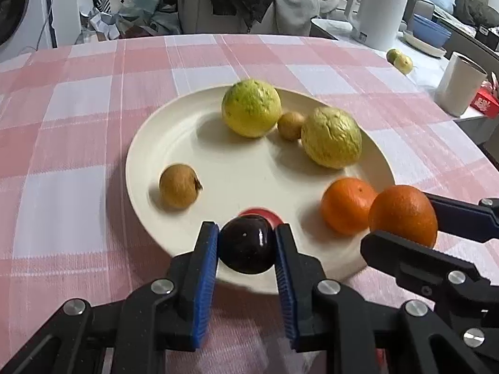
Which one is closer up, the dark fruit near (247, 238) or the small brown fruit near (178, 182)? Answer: Comparing how far the dark fruit near (247, 238) and the small brown fruit near (178, 182) are from the camera, the nearer is the dark fruit.
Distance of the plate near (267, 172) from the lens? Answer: Measured from the camera, the plate near (267, 172) is 22.6 cm away.
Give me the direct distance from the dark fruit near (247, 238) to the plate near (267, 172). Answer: The dark fruit near (247, 238) and the plate near (267, 172) sit about 11.5 cm from each other.
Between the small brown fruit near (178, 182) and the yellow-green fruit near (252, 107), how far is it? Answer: The vector from the yellow-green fruit near (252, 107) to the small brown fruit near (178, 182) has a length of 8.4 cm.
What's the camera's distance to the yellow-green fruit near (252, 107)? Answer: Judging by eye, the yellow-green fruit near (252, 107) is 22.1 cm from the camera.
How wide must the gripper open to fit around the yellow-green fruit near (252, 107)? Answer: Edge to edge, the yellow-green fruit near (252, 107) spans 4.8 cm.
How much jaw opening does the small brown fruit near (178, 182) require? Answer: Edge to edge, the small brown fruit near (178, 182) spans 2.6 cm.
